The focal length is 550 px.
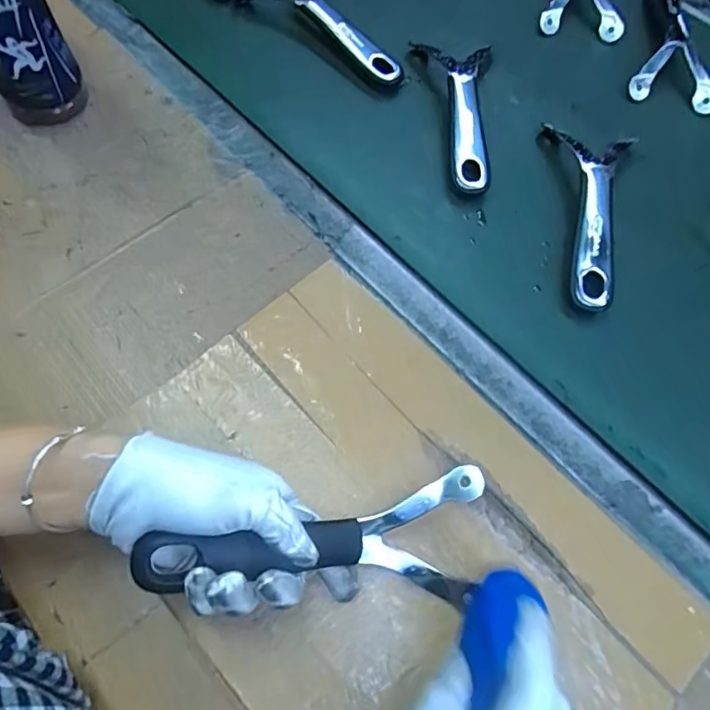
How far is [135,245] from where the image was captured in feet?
1.451

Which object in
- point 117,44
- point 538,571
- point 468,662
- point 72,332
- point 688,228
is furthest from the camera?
point 117,44

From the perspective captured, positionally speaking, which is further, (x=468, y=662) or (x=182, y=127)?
(x=182, y=127)

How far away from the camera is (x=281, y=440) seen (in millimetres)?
379

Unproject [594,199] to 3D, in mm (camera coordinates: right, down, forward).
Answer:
(205, -133, 468)

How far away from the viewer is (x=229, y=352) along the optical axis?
15.94 inches

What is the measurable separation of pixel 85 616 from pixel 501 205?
17.08 inches

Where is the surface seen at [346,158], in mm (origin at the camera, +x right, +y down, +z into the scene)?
(-8, -179, 496)

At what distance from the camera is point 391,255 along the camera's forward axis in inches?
17.84

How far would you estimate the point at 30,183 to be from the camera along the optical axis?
0.465 m

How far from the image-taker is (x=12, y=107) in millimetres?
483

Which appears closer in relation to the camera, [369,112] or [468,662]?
[468,662]

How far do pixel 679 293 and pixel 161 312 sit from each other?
419 millimetres

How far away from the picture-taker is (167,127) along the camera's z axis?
1.617 ft

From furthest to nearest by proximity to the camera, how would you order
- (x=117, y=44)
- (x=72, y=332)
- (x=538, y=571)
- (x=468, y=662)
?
(x=117, y=44) → (x=72, y=332) → (x=538, y=571) → (x=468, y=662)

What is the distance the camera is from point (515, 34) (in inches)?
22.99

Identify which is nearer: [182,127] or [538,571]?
[538,571]

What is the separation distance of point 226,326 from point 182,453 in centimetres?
13.9

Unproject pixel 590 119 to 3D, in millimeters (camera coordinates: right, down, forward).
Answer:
(235, -235, 546)

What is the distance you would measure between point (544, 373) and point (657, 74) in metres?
0.363

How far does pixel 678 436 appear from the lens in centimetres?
39.6

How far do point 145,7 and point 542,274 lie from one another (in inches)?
19.87

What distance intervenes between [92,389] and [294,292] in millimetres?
162
